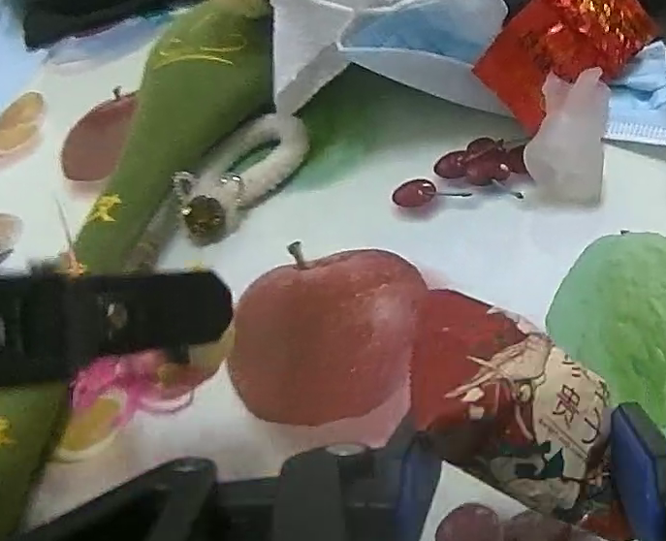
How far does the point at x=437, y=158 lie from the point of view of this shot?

It's 0.335 m away.

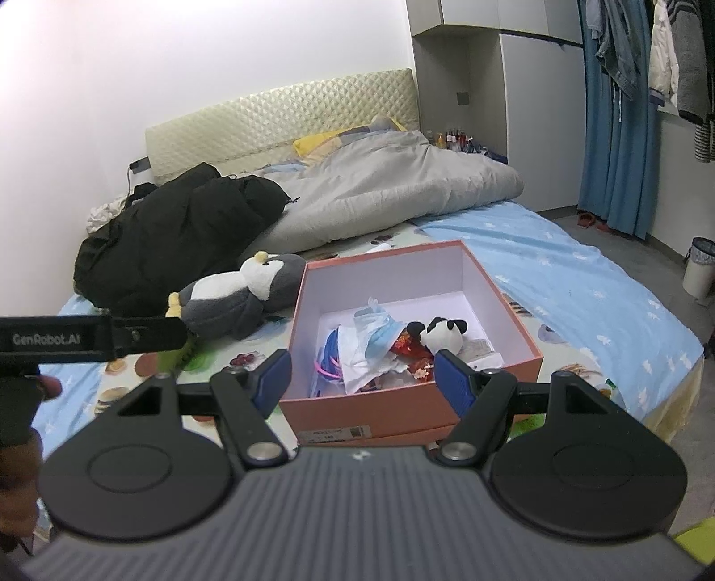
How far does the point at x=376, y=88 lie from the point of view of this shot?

It's 1.865 m away.

